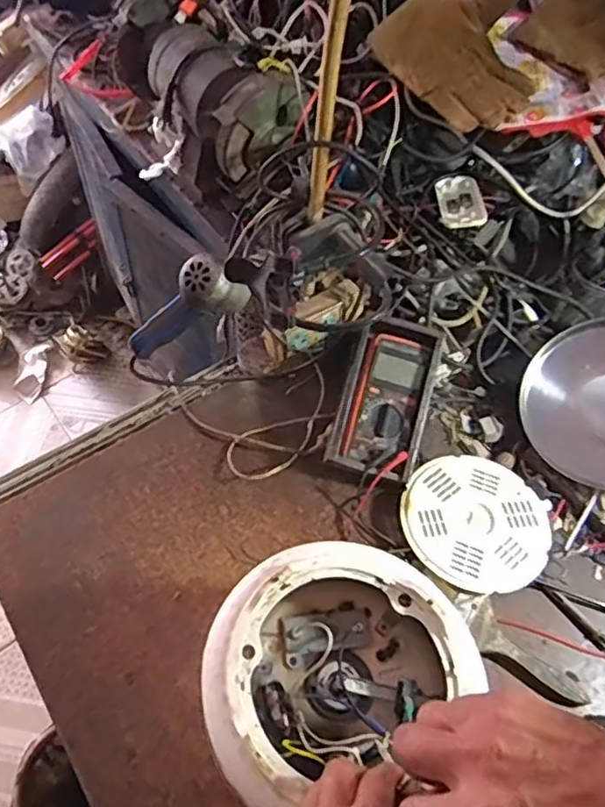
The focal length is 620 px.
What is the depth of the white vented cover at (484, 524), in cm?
75.7
